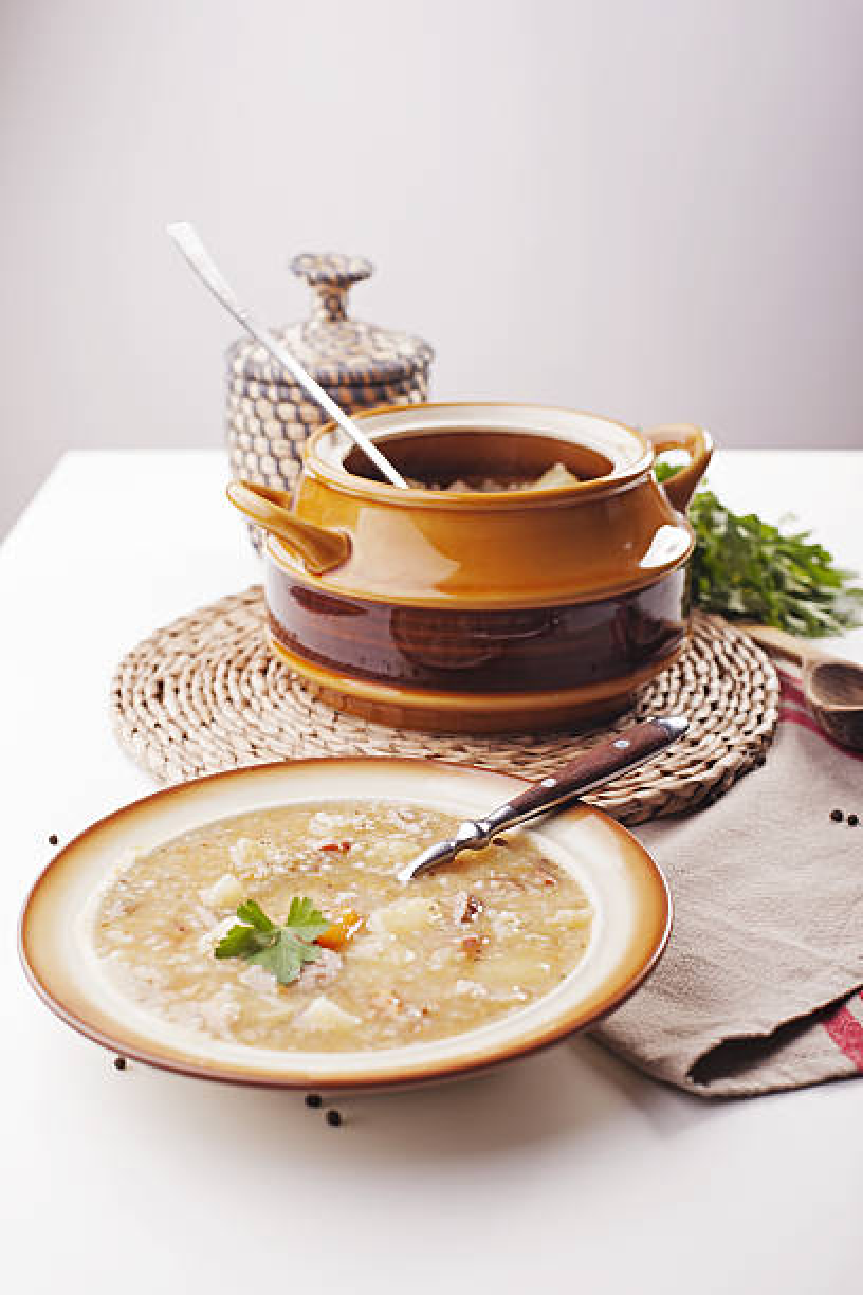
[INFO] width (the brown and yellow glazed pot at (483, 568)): 8.6 inches
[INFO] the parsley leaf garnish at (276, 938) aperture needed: 1.8 inches
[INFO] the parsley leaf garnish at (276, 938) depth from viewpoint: 36.3 inches
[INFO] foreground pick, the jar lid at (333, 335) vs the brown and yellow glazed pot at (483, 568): The brown and yellow glazed pot
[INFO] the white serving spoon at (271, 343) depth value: 51.0 inches
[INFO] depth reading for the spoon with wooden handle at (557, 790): 39.6 inches
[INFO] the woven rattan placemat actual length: 13.8 inches
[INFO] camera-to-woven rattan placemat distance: 47.0 inches
